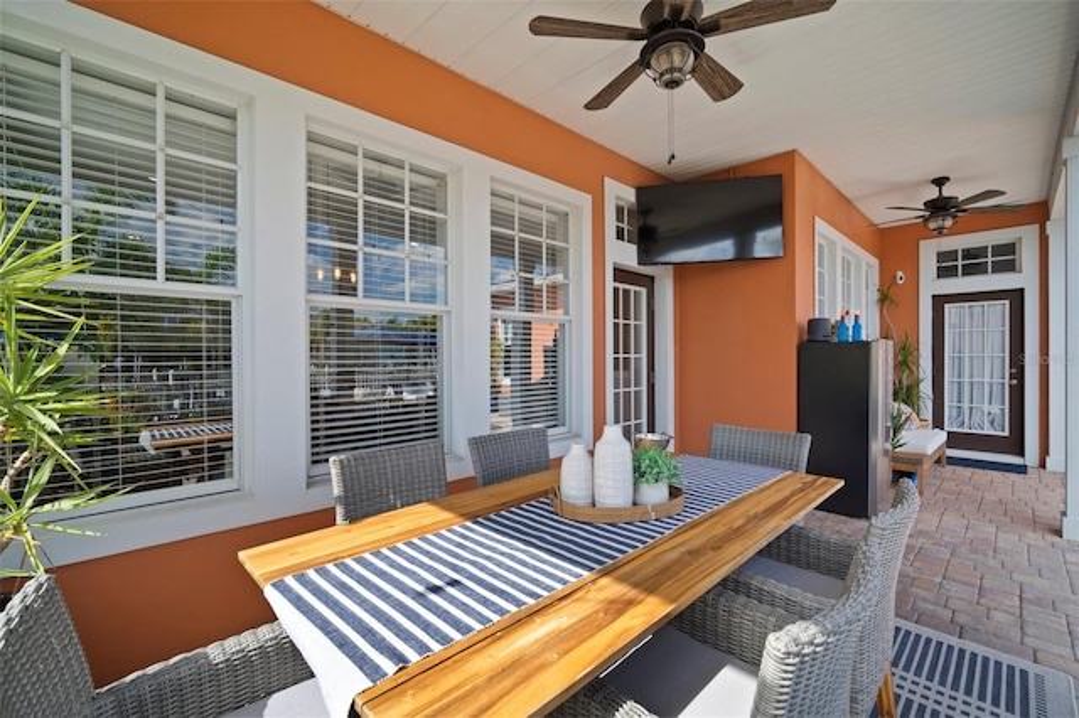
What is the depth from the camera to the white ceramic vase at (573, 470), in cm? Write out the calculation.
Edges: (576, 442), (576, 505)
Physical span across the line of sight ≈ 22.8 cm
Span in the image = 505 − 442 = 63 px
Focal length ≈ 490 px
Distance from the camera = focal length × physical span ÷ span in the image = 490 × 22.8 ÷ 63 = 177.3 cm
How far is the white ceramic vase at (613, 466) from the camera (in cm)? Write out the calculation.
Edges: (613, 424), (613, 508)
Physical span across the line of sight ≈ 29.4 cm
Span in the image = 508 − 424 = 84 px
Distance from the camera = focal length × physical span ÷ span in the image = 490 × 29.4 ÷ 84 = 171.5 cm
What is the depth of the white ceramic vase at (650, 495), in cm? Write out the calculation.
Edges: (634, 494), (670, 493)
Physical span across the line of sight ≈ 12.8 cm
Span in the image = √((670 − 634)² + (494 − 493)²) = 36 px
Distance from the camera = focal length × physical span ÷ span in the image = 490 × 12.8 ÷ 36 = 174.2 cm
